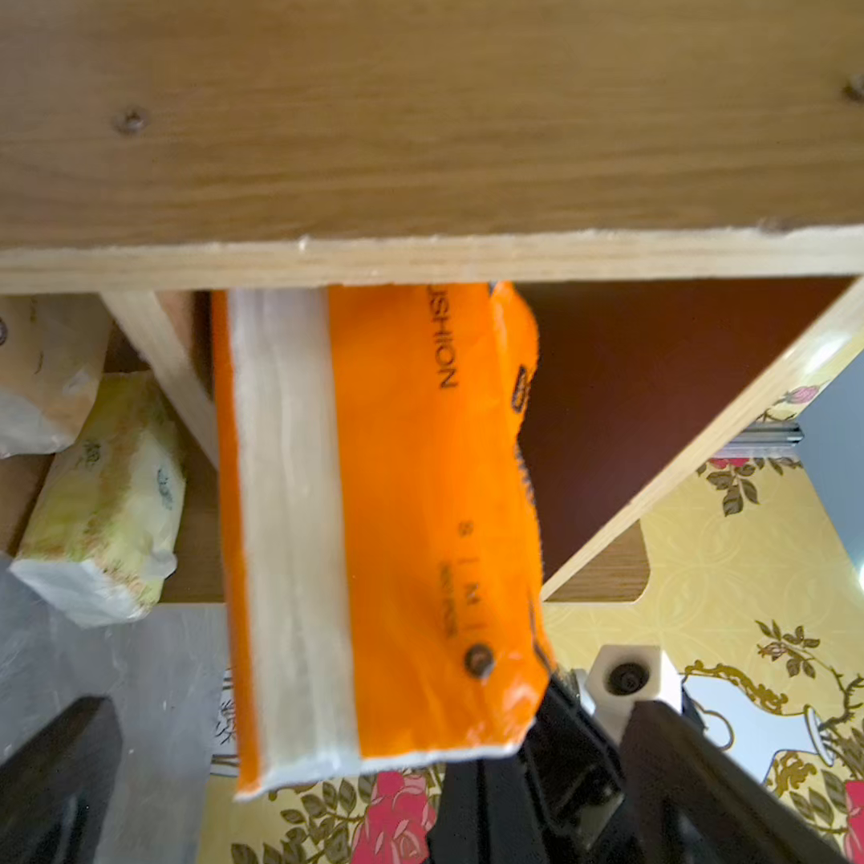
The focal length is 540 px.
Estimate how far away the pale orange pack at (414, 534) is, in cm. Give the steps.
Actual size ≈ 6.7 cm
Opposite edges: (224, 544), (537, 529)
Apparent size = sqrt((537 - 224)^2 + (544 - 529)^2) = 313 px
Distance = focal length * actual size / apparent size = 540 * 6.7 / 313 = 11.6 cm
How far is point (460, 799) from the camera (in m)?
0.180
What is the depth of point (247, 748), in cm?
10.6
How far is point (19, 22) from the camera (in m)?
0.134
